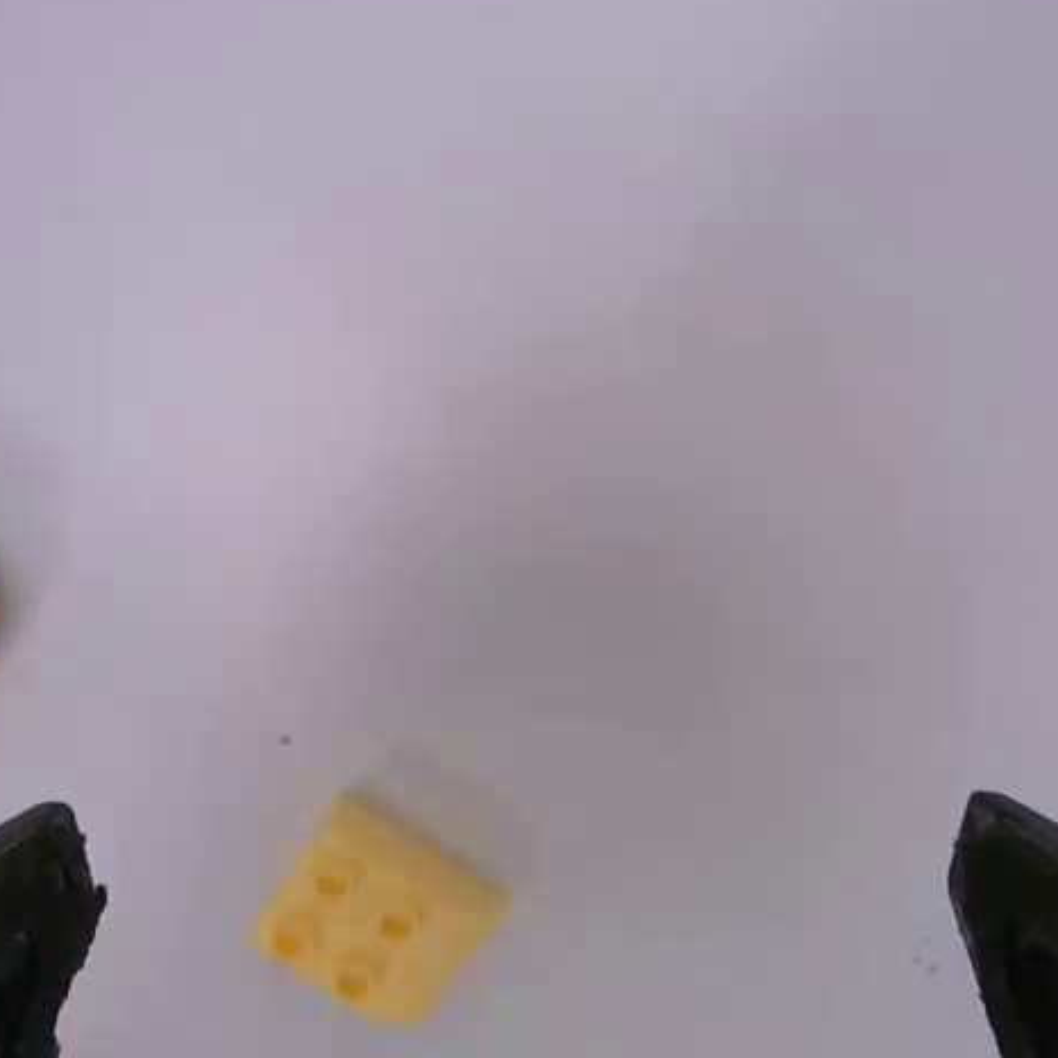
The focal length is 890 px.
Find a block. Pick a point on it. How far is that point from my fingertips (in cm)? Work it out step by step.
Where the fingertips would meet: at (522, 850), depth ≈ 9.5 cm
Block: at (380, 916), depth ≈ 18.7 cm
Ahead = object depth − fingertip depth = 18.7 − 9.5 = 9.2 cm
Right of the fingertips ≈ -2.9 cm
Down from the fingertips ≈ 4.8 cm
Straight-line distance = √(ahead² + right² + down²) = √(9.2² + (-2.9)² + 4.8²) = 10.8 cm
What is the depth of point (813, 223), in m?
0.194
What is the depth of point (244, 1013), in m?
0.211
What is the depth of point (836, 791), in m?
0.208
